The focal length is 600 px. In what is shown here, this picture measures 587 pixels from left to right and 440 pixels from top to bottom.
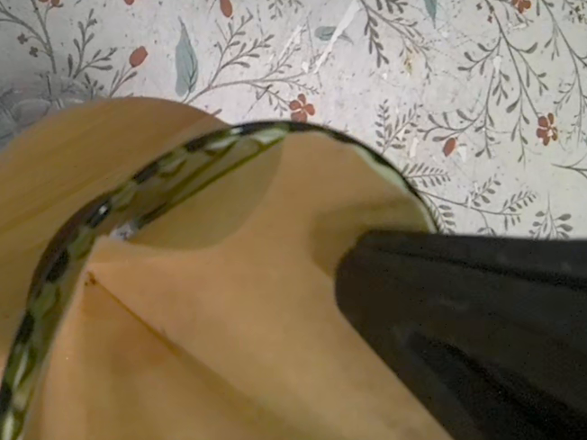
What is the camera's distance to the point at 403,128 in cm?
35.2

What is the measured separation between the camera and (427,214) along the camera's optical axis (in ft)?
0.426

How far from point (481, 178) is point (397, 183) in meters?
0.284

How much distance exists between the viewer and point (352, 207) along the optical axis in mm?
129

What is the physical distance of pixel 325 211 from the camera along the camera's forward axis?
13.1 centimetres

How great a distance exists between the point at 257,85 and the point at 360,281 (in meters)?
0.179

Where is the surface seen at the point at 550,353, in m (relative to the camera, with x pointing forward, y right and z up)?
(0.104, 0.034, -0.017)

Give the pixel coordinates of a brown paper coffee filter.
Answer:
[228, 394]

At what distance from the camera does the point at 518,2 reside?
0.390 metres

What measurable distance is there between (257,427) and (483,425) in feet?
0.165

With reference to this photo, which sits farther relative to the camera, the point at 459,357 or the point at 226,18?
the point at 226,18

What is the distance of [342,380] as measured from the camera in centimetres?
14.9

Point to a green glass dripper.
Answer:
[42,273]

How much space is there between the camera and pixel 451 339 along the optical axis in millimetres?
118

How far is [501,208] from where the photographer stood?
0.408 meters

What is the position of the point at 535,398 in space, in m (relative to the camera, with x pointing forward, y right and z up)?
(0.125, 0.038, -0.027)

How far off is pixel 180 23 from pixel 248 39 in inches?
1.42
